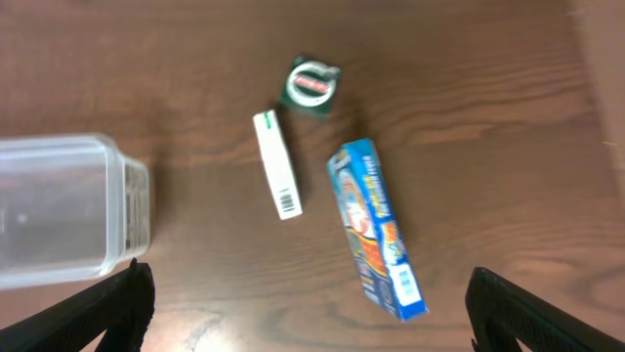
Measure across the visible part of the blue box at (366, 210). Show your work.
True size ≈ 17.0 cm
Edge pixels: (345, 144), (402, 320)
Size in pixels = √((402 − 345)² + (320 − 144)²) = 185 px
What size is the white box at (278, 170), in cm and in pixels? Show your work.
True size ≈ 12.1 cm
Edge pixels: (263, 112), (291, 217)
Size in pixels = √((291 − 263)² + (217 − 112)²) = 109 px
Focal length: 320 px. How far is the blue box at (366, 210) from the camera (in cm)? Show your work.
Depth = focal length × true size ÷ size in pixels = 320 × 17.0 ÷ 185 = 29.4 cm
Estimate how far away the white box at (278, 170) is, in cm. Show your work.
Depth = focal length × true size ÷ size in pixels = 320 × 12.1 ÷ 109 = 35.5 cm
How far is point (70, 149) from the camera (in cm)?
32.2
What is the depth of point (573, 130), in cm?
42.6
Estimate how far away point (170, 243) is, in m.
0.382
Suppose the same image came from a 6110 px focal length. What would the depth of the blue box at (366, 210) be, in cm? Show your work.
Depth = focal length × true size ÷ size in pixels = 6110 × 17.0 ÷ 185 = 561.5 cm
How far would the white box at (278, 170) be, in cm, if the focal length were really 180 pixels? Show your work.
Depth = focal length × true size ÷ size in pixels = 180 × 12.1 ÷ 109 = 20.0 cm
